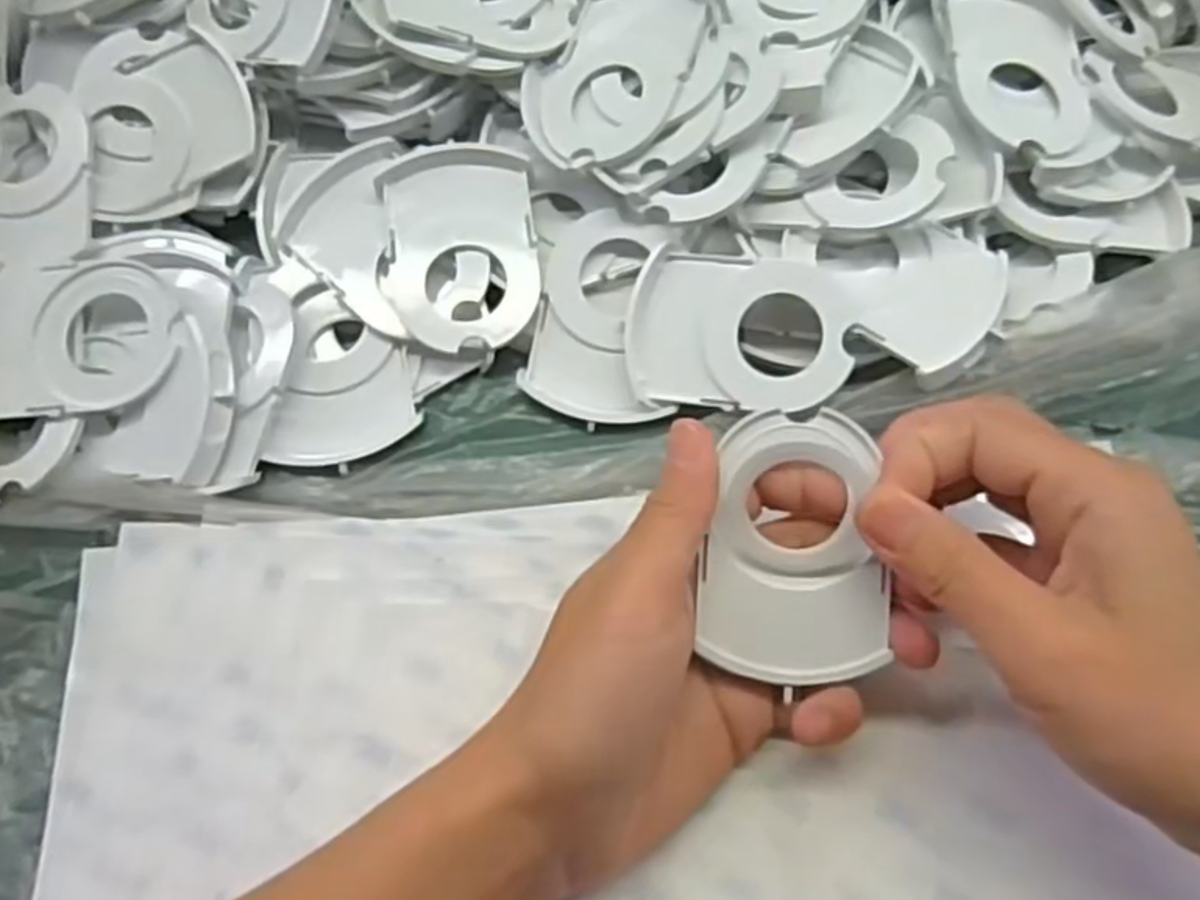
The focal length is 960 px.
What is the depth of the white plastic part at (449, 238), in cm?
36.0
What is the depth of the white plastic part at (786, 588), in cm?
27.5
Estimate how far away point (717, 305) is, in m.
0.331
